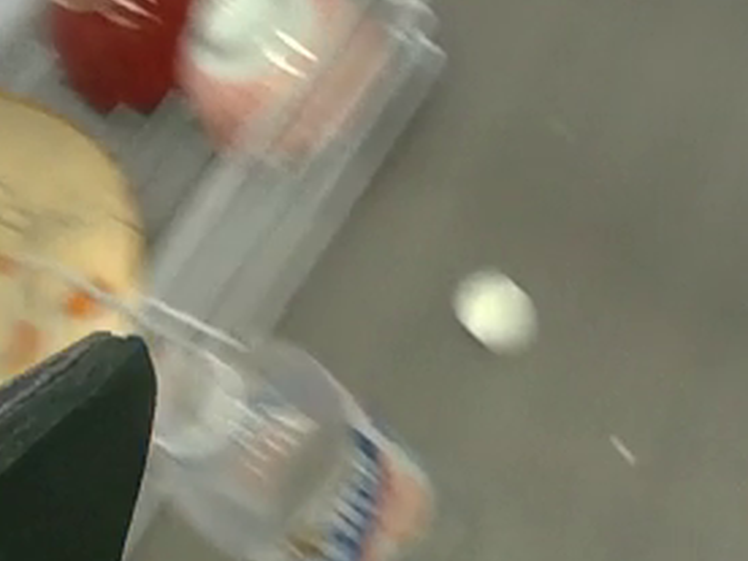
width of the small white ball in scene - 0.032 m
